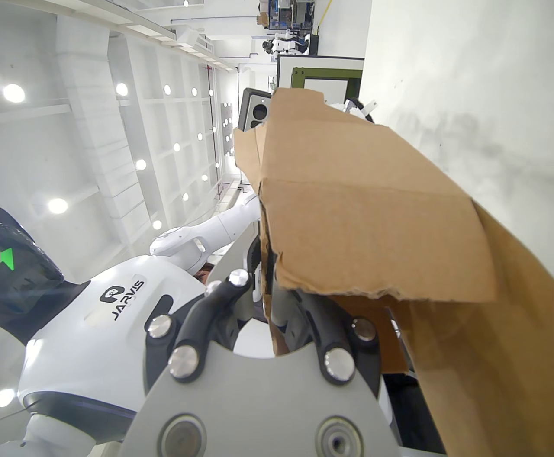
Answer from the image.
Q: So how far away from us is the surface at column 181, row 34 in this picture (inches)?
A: 187.5 inches
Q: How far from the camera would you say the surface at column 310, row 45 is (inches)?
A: 143.9 inches
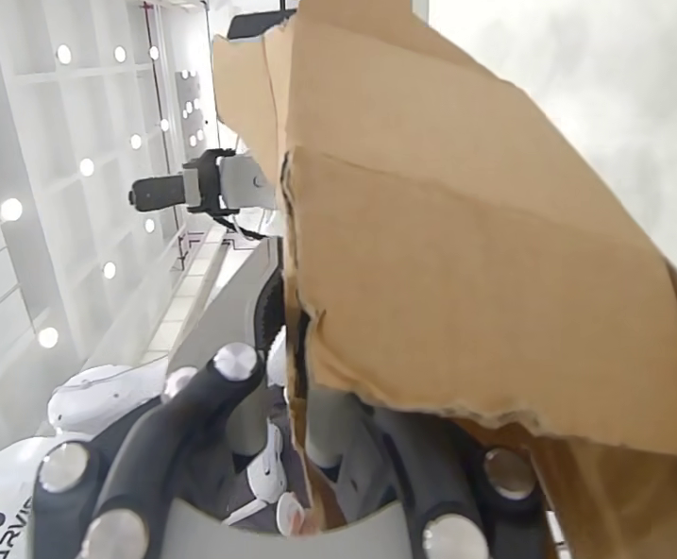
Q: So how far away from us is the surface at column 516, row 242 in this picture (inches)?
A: 3.4 inches
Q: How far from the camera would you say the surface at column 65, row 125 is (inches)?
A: 214.9 inches
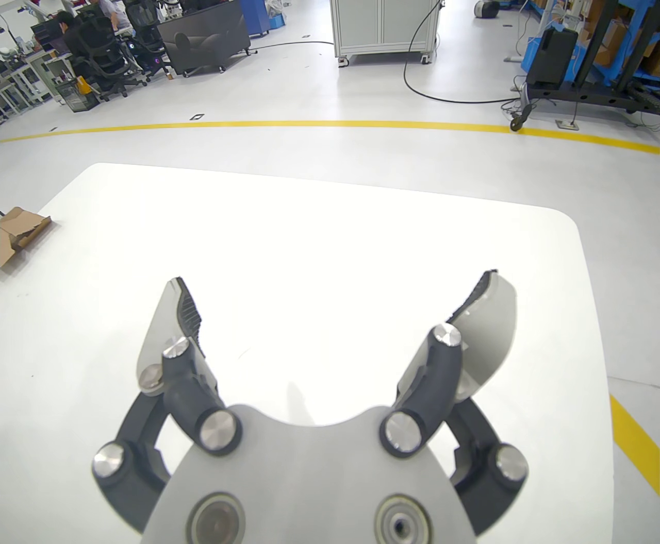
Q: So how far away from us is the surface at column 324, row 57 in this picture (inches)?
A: 106.2 inches
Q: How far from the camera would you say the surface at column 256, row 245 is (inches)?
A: 14.2 inches
